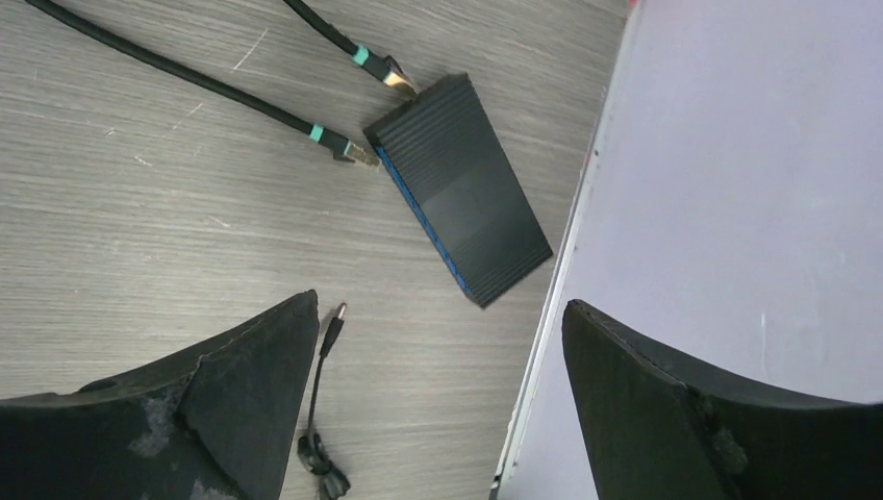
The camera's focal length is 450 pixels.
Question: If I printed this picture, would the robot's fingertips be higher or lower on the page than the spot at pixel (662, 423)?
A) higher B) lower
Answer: A

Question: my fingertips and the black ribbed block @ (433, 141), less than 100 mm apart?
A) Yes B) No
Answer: B

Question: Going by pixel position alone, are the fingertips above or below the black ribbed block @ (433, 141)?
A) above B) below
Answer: B

